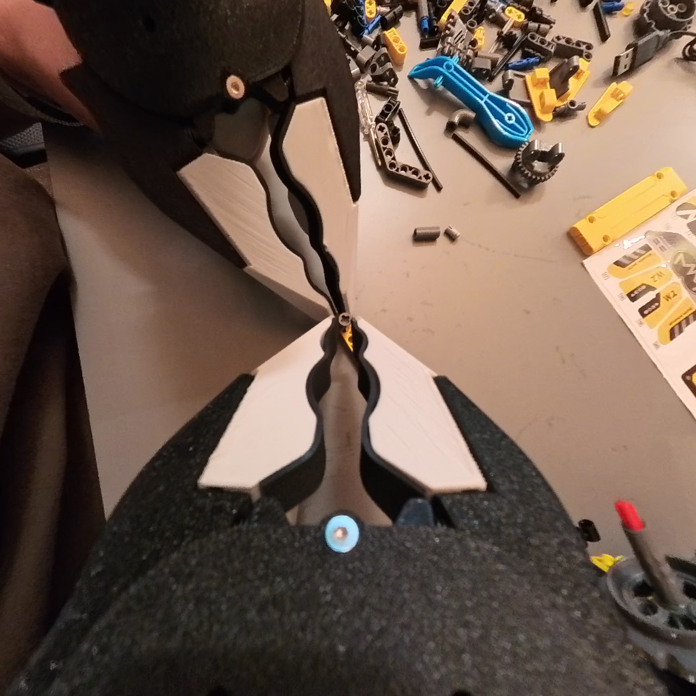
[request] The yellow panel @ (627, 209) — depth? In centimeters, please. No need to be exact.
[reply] 20 centimeters
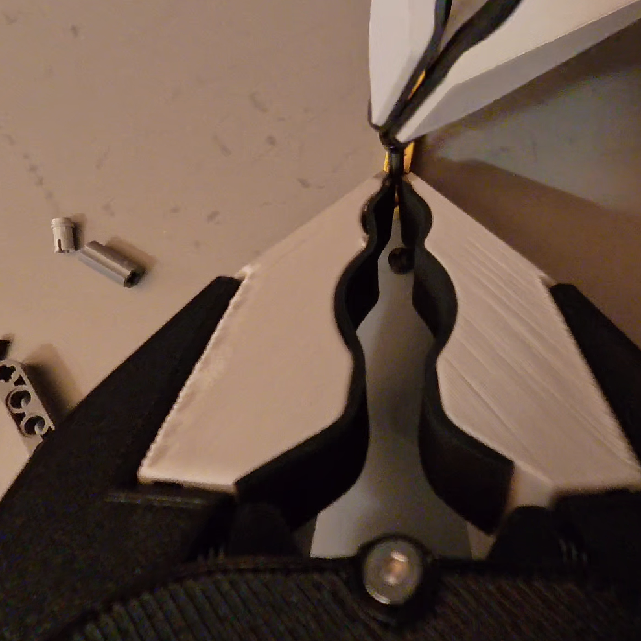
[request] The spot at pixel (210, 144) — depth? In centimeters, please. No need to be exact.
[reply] 17 centimeters
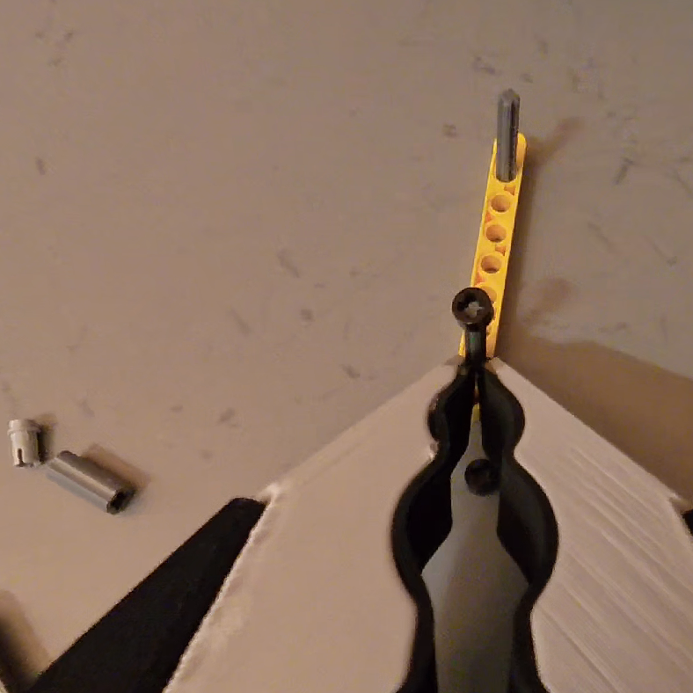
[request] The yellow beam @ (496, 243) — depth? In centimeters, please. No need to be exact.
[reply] 17 centimeters
